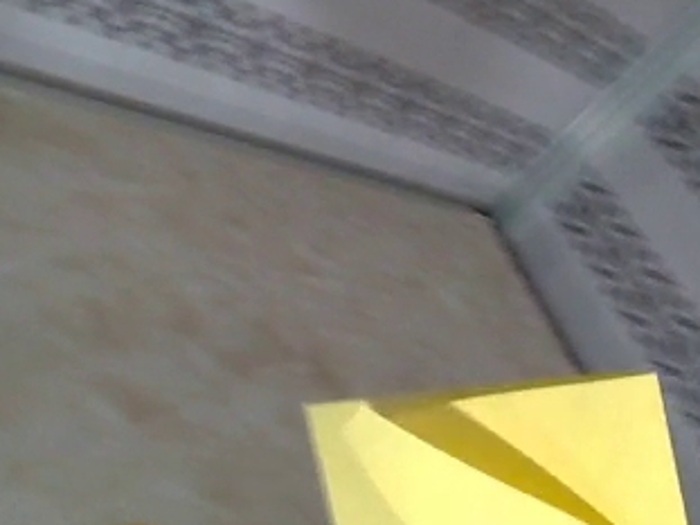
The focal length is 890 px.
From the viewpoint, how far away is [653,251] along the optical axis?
2.953ft

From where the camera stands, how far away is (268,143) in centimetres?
78.9

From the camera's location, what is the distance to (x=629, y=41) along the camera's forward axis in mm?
886

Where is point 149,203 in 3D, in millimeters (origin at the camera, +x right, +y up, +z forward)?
(-140, 41, 612)

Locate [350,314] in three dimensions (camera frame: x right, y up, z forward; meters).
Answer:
(0.000, -0.039, 0.681)

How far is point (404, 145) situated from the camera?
2.892 ft

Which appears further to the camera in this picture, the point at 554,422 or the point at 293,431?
the point at 293,431

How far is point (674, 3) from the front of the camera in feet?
2.846

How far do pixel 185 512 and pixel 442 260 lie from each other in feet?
1.410

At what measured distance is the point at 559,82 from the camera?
89.8 centimetres

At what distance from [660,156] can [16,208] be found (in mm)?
648

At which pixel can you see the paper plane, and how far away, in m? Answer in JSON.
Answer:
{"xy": [505, 478], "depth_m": 0.222}

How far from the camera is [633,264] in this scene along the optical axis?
0.914 m

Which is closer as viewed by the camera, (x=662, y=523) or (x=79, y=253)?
(x=662, y=523)

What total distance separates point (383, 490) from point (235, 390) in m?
0.331

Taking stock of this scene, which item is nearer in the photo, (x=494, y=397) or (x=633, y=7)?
(x=494, y=397)

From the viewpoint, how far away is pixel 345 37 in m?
0.743

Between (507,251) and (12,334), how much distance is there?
1.955 feet
